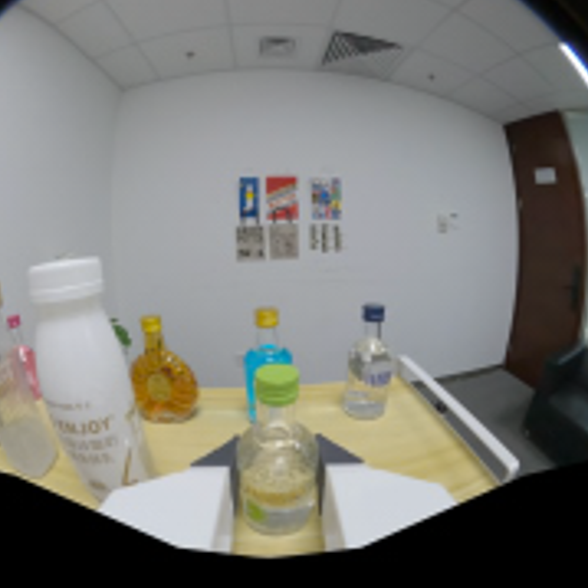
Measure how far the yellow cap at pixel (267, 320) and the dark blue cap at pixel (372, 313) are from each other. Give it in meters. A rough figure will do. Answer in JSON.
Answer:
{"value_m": 0.08}
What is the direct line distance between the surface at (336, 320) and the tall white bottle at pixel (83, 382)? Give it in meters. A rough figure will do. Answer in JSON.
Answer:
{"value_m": 1.99}
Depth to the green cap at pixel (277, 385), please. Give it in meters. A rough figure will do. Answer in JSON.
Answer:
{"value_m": 0.11}
